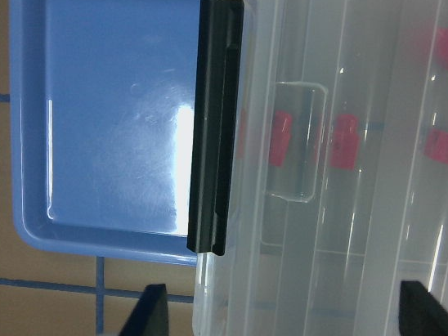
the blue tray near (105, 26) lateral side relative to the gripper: left
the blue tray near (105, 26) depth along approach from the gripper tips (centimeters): 28.0
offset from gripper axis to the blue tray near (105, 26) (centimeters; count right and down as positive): -17.7, -16.9
